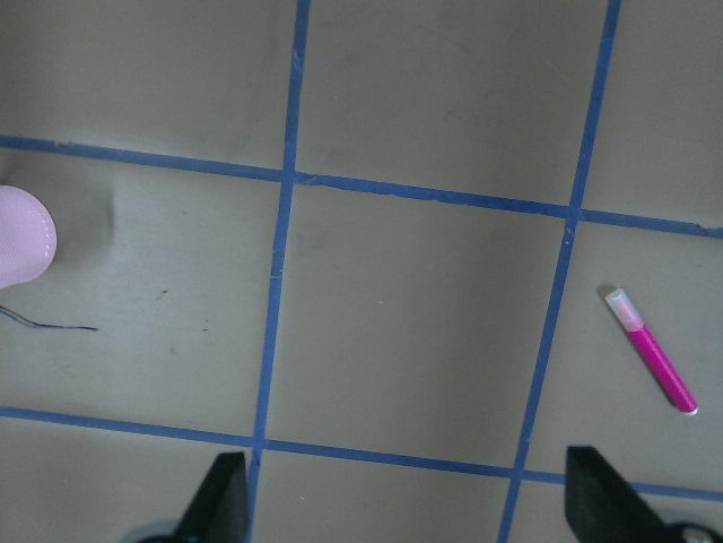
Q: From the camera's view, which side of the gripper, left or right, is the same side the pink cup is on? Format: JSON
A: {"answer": "left"}
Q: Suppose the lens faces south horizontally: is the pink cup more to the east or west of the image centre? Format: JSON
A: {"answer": "east"}
